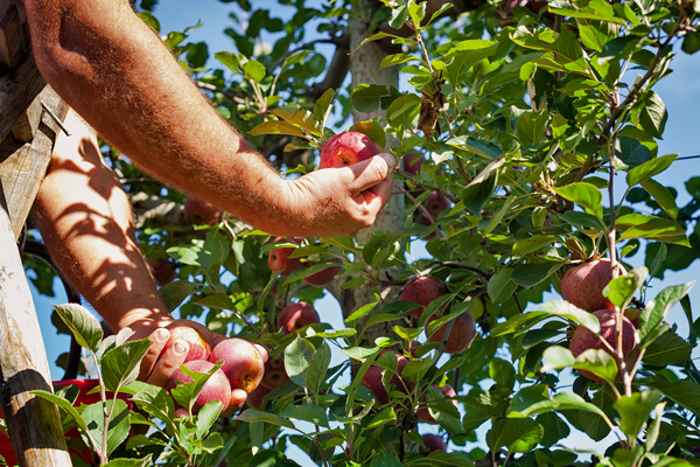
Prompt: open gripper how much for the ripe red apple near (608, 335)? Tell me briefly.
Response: Width-wise, the ripe red apple near (608, 335) comes in at 75 millimetres.

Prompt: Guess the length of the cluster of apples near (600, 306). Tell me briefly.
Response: The real-world length of the cluster of apples near (600, 306) comes to approximately 134 millimetres.

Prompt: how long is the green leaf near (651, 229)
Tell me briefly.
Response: The span of the green leaf near (651, 229) along its longest direction is 80 millimetres.

